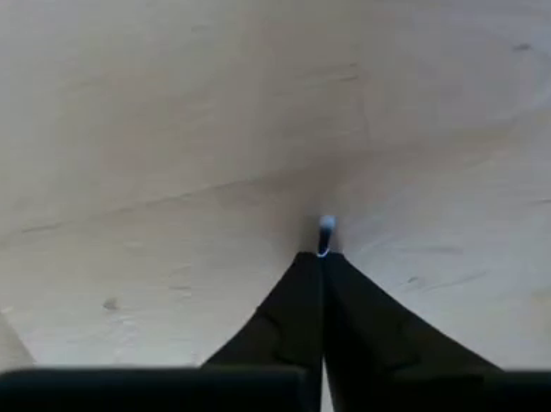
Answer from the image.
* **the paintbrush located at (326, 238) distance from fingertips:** 11mm.
